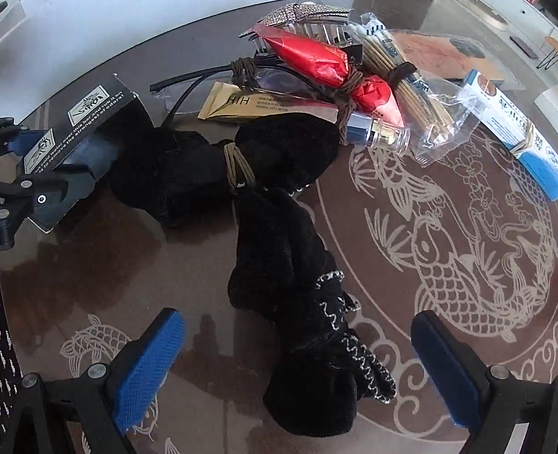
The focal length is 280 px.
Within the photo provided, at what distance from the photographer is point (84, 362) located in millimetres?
123

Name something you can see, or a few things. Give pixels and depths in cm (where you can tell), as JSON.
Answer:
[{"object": "gold tube", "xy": [265, 106], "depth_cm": 16.7}, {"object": "round glass table", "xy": [495, 238]}]

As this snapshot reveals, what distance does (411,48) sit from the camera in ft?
0.658

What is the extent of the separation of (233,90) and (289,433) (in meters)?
0.215

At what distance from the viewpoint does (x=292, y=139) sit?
0.124m

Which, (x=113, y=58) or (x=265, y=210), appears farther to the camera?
(x=113, y=58)

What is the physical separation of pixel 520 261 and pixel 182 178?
22.7 centimetres

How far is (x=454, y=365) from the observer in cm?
6.6

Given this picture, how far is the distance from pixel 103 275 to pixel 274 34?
17.6 cm

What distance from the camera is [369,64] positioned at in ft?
0.607

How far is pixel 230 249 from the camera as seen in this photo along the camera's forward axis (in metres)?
0.149

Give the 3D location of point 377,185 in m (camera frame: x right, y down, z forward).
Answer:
(0.061, -0.026, 0.163)

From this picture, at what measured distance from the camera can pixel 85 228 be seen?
151 millimetres

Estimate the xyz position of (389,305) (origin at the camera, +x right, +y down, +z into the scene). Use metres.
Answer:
(0.060, 0.042, 0.139)

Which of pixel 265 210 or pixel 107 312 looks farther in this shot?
pixel 107 312

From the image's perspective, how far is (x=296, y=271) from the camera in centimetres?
10.5

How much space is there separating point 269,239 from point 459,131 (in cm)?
15.5

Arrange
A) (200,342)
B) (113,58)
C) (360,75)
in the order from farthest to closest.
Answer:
(113,58) > (360,75) > (200,342)
